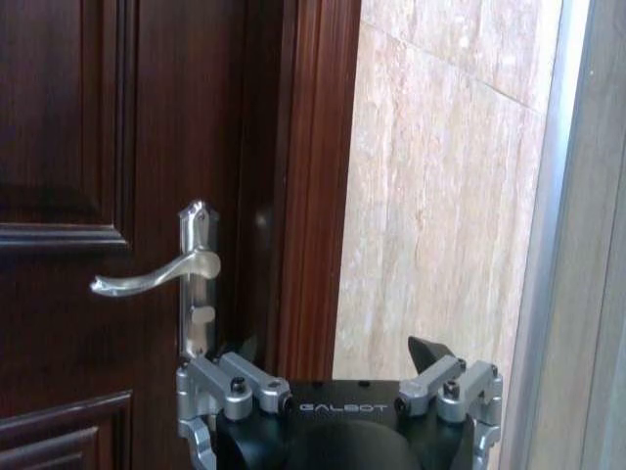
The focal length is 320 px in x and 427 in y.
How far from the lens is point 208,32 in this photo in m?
0.36

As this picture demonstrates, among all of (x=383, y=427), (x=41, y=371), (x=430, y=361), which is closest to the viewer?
(x=383, y=427)

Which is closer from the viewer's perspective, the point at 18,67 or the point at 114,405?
the point at 18,67

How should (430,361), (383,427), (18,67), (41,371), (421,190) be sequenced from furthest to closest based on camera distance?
(421,190) > (41,371) > (18,67) > (430,361) > (383,427)

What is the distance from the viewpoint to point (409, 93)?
407 mm

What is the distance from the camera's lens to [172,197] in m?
0.36

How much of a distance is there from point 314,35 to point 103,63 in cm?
21.1

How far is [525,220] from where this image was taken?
624 mm

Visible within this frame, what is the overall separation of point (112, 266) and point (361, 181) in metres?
0.29

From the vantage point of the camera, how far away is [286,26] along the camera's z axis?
0.32m

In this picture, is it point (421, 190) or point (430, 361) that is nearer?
point (430, 361)

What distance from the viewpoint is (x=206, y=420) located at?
15.4 cm

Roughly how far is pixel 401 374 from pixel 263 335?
0.23 meters

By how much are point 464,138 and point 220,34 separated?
1.181ft

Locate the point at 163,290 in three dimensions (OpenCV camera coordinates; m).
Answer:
(-0.181, 0.045, 0.376)

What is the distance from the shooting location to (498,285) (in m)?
0.59

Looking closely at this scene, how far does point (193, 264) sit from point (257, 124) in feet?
0.44

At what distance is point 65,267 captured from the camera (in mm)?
322

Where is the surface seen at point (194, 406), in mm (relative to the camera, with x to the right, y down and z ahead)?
(-60, 61, 155)

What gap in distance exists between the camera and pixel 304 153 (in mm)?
319

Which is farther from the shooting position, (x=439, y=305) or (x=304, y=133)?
(x=439, y=305)

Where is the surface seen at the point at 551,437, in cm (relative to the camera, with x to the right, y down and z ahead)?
(45.8, 29.1, 62.0)

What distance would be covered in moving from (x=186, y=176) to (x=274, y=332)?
16.9 cm
